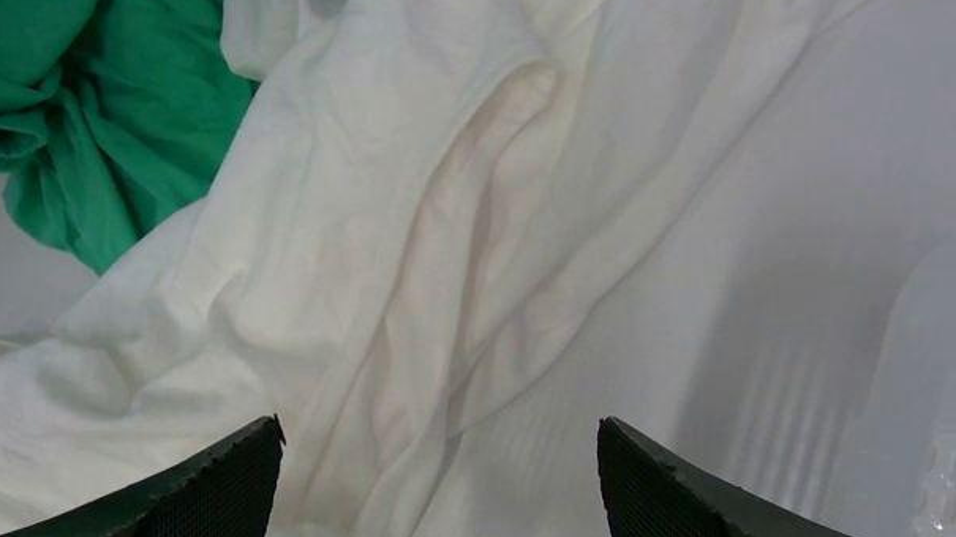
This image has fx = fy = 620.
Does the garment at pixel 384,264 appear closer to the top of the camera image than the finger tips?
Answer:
Yes.
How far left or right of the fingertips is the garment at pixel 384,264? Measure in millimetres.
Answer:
22 mm left, roughly.
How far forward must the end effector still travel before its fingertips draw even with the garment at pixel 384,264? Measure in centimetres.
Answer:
10.5 cm.
